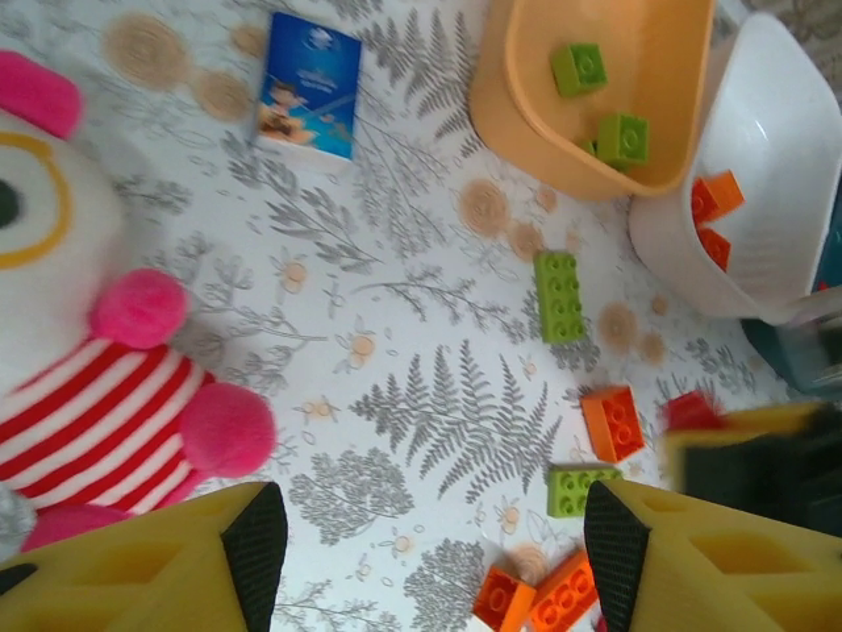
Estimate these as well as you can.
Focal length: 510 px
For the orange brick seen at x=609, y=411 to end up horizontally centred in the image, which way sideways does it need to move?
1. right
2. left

2.

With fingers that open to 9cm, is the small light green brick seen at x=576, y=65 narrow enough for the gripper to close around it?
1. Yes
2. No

1.

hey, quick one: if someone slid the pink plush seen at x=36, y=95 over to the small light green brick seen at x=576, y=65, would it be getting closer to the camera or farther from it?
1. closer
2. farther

2.

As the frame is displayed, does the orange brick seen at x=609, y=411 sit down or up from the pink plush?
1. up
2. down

2.

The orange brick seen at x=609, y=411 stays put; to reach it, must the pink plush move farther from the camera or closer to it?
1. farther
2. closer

1.

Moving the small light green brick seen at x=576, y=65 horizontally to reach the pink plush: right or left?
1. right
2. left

2.

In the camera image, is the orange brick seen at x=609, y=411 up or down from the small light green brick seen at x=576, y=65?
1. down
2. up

1.

